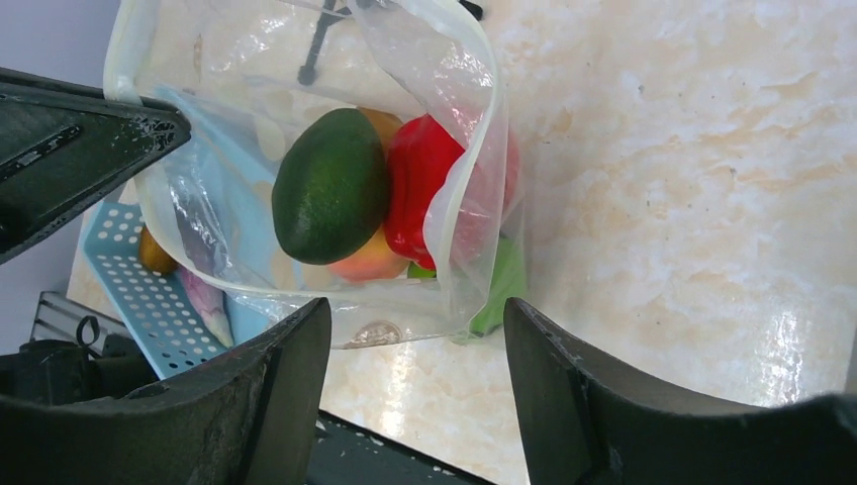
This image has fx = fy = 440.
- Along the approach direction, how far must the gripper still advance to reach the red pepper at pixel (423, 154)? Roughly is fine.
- Around 0.09 m forward.
